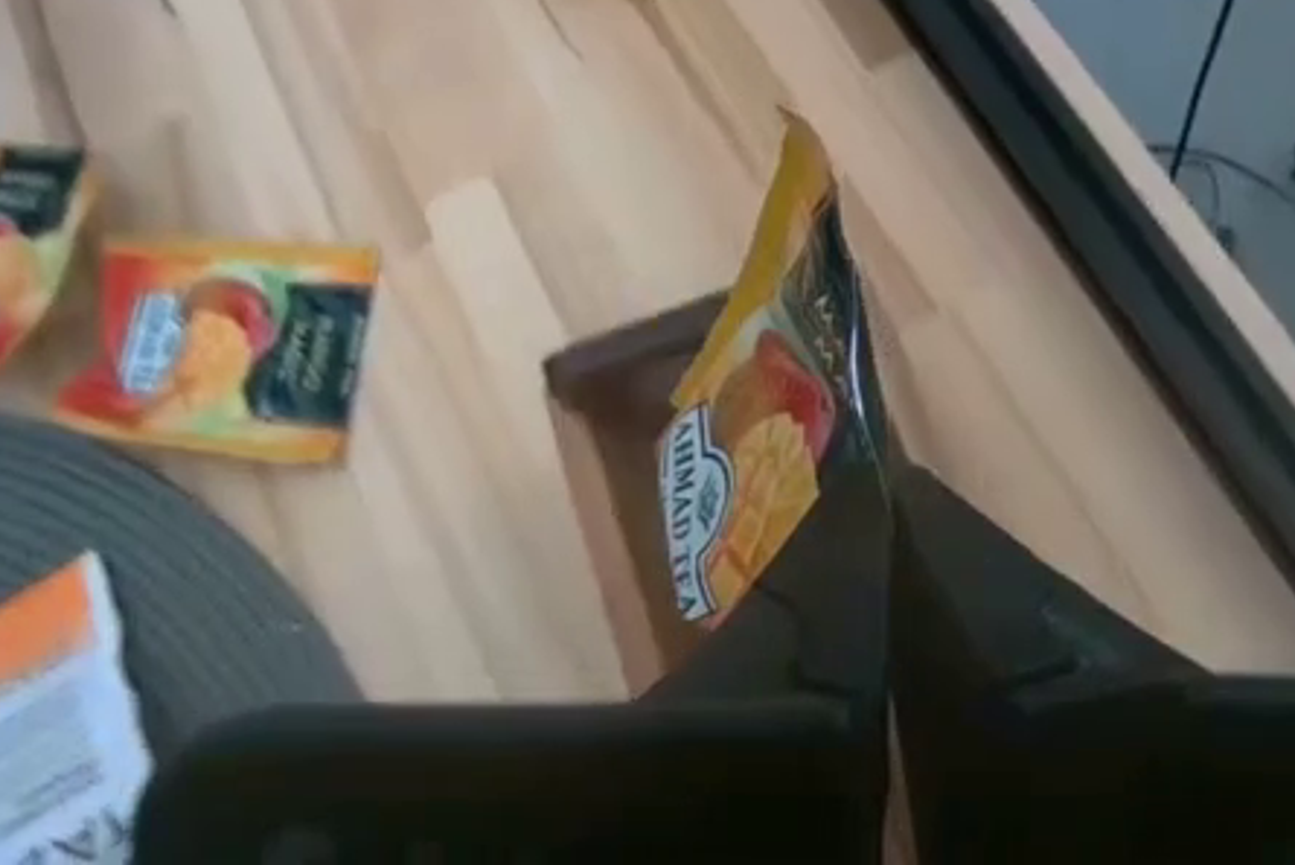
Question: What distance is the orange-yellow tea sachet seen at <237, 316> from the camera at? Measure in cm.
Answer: About 27 centimeters.

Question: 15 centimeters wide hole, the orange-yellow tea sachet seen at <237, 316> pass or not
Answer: yes

